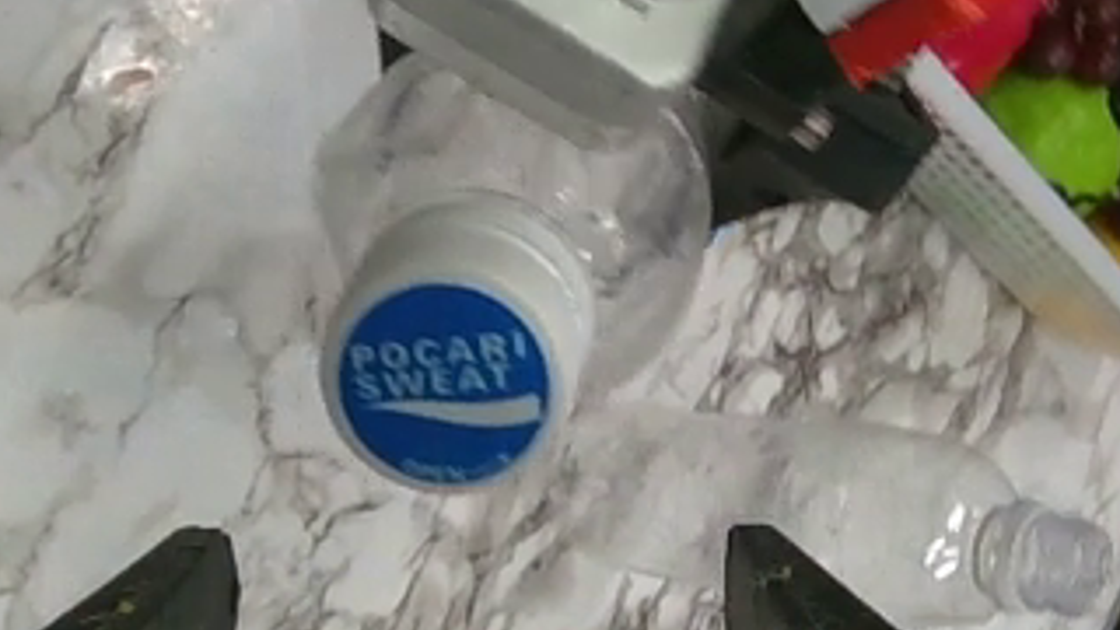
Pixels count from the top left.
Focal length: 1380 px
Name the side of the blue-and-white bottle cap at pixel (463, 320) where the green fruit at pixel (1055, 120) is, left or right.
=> right
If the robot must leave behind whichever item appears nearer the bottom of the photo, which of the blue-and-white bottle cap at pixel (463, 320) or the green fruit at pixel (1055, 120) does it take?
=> the green fruit
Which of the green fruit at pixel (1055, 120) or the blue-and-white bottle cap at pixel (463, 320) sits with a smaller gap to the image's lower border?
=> the blue-and-white bottle cap
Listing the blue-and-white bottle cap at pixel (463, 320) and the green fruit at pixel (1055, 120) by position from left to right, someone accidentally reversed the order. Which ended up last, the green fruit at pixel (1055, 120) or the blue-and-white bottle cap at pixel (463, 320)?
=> the blue-and-white bottle cap
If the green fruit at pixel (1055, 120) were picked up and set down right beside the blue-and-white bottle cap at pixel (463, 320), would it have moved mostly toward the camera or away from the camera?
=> toward the camera
